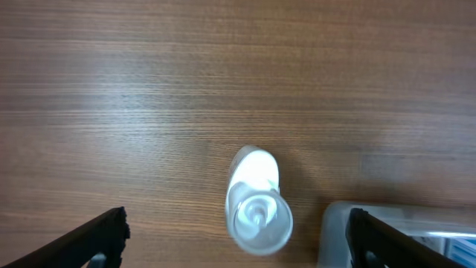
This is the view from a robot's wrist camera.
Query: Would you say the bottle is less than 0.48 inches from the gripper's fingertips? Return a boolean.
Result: False
